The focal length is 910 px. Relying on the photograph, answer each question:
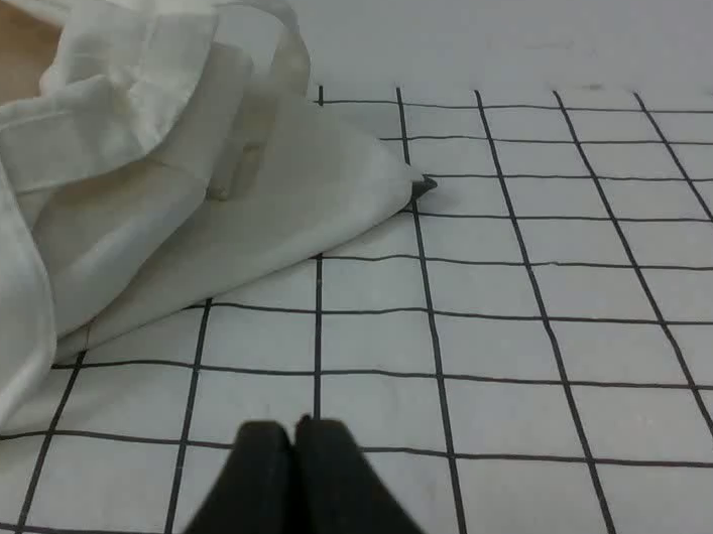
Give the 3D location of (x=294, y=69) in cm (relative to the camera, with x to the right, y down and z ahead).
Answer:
(-2.8, -8.9, 40.9)

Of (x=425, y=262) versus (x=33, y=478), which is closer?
(x=33, y=478)

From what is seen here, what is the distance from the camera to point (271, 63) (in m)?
0.41

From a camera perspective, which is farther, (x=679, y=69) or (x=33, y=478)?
(x=679, y=69)

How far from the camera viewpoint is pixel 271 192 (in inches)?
15.42

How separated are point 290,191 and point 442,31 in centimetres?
18.8

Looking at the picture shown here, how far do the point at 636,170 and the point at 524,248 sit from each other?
0.289ft

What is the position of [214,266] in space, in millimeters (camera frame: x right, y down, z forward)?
(-59, 0, 374)

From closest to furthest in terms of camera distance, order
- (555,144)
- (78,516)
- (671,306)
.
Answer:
(78,516) < (671,306) < (555,144)

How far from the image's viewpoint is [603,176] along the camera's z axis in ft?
1.50

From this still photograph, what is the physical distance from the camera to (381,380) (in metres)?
0.34

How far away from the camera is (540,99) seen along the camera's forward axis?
1.722 feet

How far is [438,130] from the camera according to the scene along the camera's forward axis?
49.1 cm

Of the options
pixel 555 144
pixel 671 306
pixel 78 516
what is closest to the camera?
pixel 78 516

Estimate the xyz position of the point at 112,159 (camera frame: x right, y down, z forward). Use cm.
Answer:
(-8.3, -3.7, 30.5)

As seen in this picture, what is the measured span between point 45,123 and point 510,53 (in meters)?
0.33

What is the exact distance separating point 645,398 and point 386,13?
28.0 cm

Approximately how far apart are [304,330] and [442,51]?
0.808 feet

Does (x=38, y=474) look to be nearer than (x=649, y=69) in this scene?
Yes

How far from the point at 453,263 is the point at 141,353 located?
0.14 metres

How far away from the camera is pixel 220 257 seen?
1.230ft

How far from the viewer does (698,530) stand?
293 millimetres

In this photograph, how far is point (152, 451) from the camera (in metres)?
0.31
